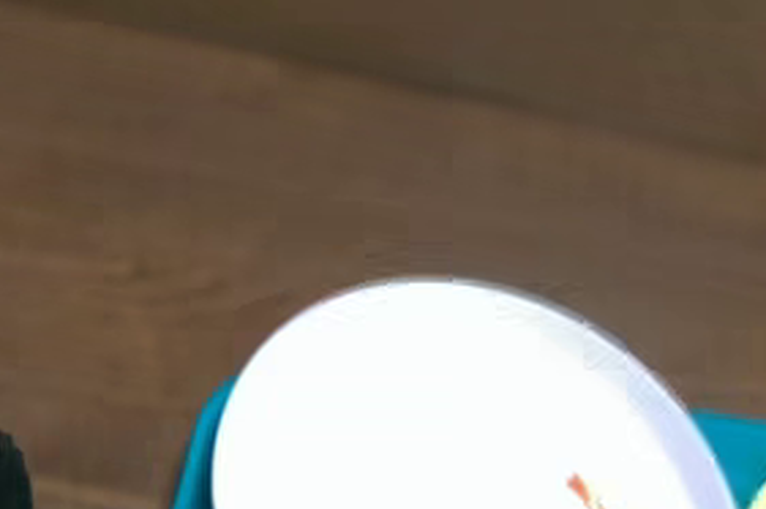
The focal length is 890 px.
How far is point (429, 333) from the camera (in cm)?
36.5
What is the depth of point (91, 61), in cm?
55.1
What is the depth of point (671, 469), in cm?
33.9
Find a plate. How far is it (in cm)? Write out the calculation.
Position in the image: (472, 499)
Endpoints: (213, 466), (718, 466)
Apparent size = 718 - 213 = 505 px
Real size ≈ 18.4 cm
Distance from the camera = focal length · real size / apparent size = 890 · 18.4 / 505 = 32.4 cm
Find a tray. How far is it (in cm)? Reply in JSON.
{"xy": [759, 453], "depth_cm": 37.8}
